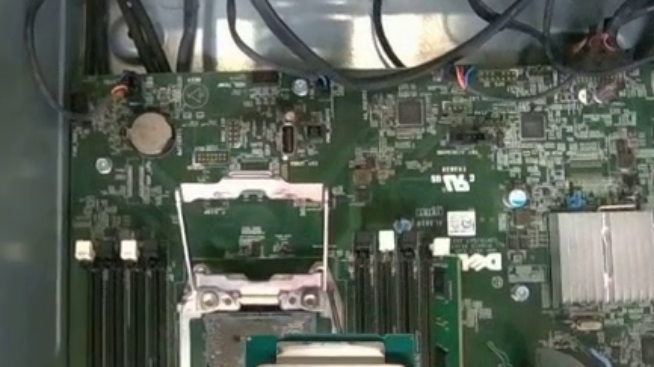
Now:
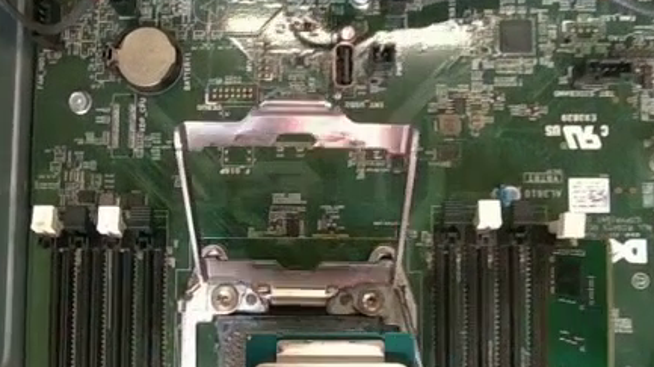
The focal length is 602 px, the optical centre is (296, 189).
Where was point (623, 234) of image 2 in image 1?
[485, 250]
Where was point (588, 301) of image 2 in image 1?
[449, 297]
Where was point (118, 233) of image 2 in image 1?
[135, 258]
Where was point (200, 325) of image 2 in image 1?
[192, 320]
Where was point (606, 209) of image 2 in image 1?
[473, 232]
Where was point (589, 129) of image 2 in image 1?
[461, 177]
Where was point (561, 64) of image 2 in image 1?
[441, 131]
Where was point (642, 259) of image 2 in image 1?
[498, 267]
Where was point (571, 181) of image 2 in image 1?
[449, 214]
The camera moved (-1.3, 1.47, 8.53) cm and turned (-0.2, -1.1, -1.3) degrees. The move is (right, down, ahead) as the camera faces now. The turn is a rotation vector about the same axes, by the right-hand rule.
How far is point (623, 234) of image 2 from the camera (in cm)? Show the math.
In image 1: (485, 250)
Lens distortion: small
Without the rotation = (485, 250) rotated by (0.2, 1.1, 1.3) degrees = (496, 253)
Parallax in x = 496 - 623 = -127 px
Pixels from centre = 496 - 296 = 200 px
Depth = (focal length · move right - pixels from centre · move ahead) / parallax = (602 · (-1.3) - 200 · 8.53) / (-127) = (-782.6 - 1706) / (-127) = -2488.6 / (-127) = 19.6 cm
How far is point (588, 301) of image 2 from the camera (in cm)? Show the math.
In image 1: (449, 297)
Lens distortion: small
Without the rotation = (449, 297) rotated by (0.2, 1.1, 1.3) degrees = (459, 299)
Parallax in x = 459 - 588 = -129 px
Pixels from centre = 459 - 296 = 163 px
Depth = (focal length · move right - pixels from centre · move ahead) / parallax = (602 · (-1.3) - 163 · 8.53) / (-129) = (-782.6 - 1390.39) / (-129) = -2172.99 / (-129) = 16.8 cm
